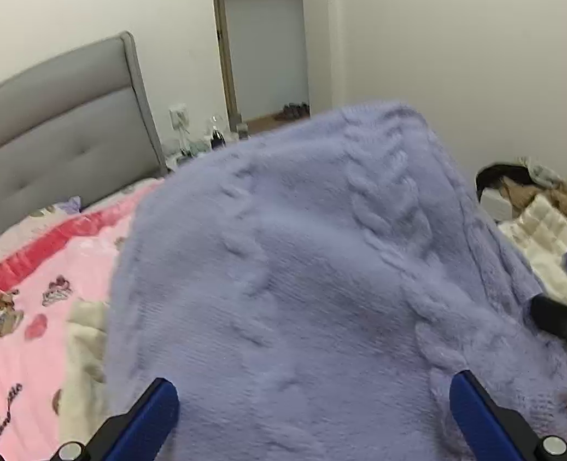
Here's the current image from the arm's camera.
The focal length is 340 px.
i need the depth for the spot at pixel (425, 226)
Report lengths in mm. 156mm.
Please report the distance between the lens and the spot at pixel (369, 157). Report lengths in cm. 17.6cm.
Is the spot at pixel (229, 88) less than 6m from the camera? Yes.
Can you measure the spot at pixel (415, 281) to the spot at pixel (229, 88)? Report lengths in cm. 284.5cm.
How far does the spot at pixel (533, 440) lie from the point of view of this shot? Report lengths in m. 0.057m.
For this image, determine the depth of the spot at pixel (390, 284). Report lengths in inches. 5.1in.
